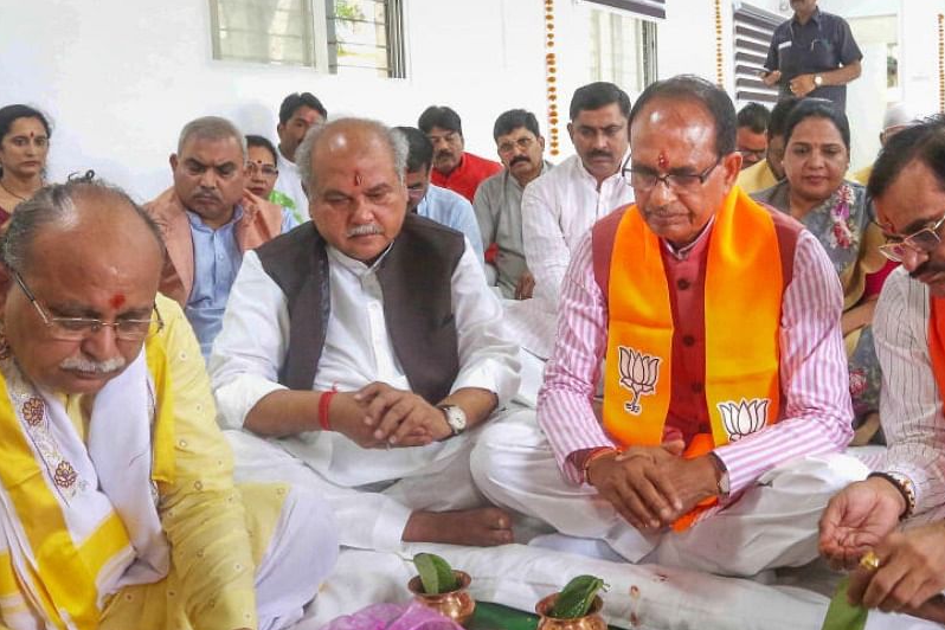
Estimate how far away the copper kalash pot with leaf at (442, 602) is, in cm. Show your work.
Edge pixels: (413, 598), (474, 598)
Physical size ≈ 12.4 cm
Size in pixels = 474 - 413 = 61 px
Focal length ≈ 1080 px
Distance from the camera = focal length · physical size / size in pixels = 1080 · 12.4 / 61 = 219.5 cm
